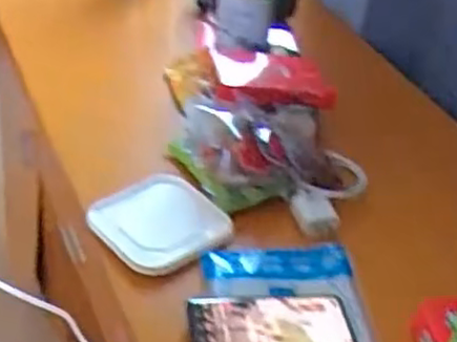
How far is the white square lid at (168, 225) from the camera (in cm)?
81.2
